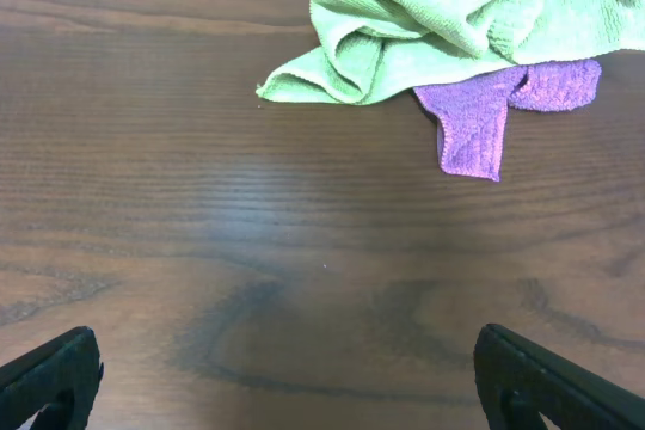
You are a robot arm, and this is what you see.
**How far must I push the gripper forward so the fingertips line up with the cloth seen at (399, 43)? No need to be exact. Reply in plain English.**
Ignoring sideways offset, the cloth seen at (399, 43) is ahead of the fingertips along the approach axis by 8 in.

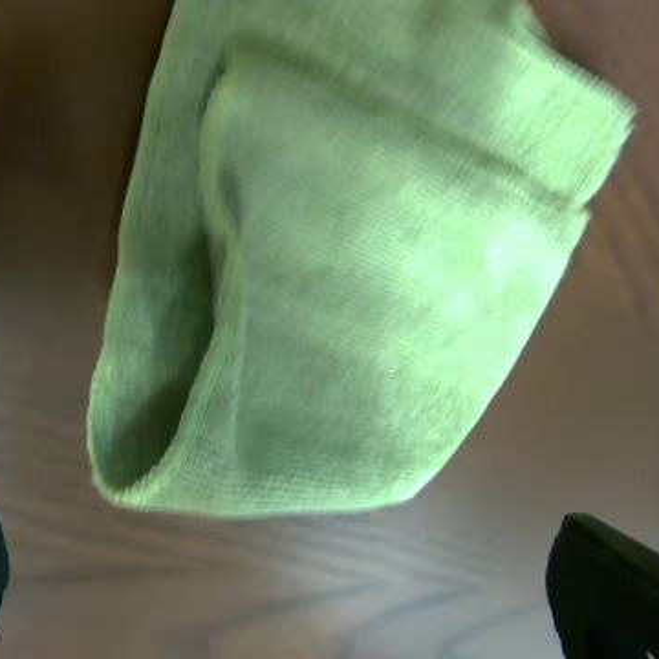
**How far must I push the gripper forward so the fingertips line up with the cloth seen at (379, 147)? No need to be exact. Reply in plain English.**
Ignoring sideways offset, the cloth seen at (379, 147) is ahead of the fingertips along the approach axis by 4 in.

